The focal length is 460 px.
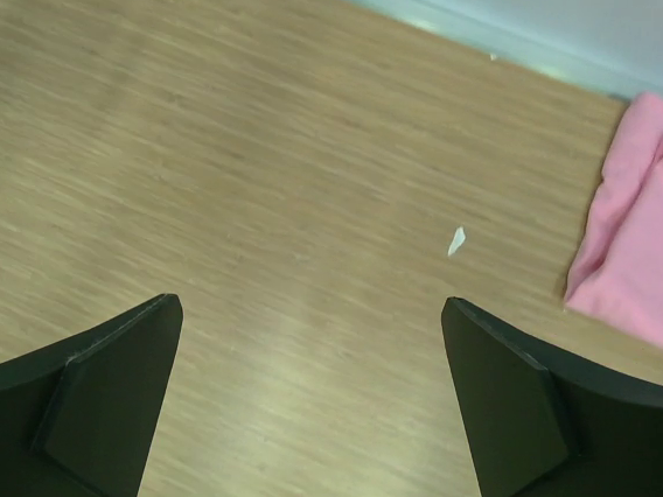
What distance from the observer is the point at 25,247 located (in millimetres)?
442

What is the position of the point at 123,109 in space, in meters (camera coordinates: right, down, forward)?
(-0.213, -0.142, 0.457)

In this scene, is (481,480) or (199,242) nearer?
(481,480)

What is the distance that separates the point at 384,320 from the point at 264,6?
34.1cm

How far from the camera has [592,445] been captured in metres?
0.071

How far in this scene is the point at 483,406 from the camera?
0.114 metres

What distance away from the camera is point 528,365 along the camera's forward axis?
0.091 m

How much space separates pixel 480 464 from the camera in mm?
117

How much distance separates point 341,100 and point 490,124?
0.484 feet

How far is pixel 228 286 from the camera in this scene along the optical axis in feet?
1.423

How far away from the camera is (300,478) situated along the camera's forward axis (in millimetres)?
412

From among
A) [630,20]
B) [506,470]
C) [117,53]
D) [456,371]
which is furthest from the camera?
[117,53]

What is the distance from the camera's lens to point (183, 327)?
0.430m

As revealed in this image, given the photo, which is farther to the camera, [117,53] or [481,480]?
[117,53]

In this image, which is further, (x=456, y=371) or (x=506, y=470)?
(x=456, y=371)

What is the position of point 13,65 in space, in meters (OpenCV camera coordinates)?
(-0.335, -0.192, 0.466)

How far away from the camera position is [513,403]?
0.098 meters

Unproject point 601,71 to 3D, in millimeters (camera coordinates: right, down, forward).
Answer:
(266, -174, 455)

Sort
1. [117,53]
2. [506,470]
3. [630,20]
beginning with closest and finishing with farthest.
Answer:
[506,470], [630,20], [117,53]

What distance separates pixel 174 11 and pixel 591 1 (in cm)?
39.6

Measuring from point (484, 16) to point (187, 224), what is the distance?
35.9cm

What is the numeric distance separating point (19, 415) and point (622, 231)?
1.535ft

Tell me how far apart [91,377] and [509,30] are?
49.5 centimetres
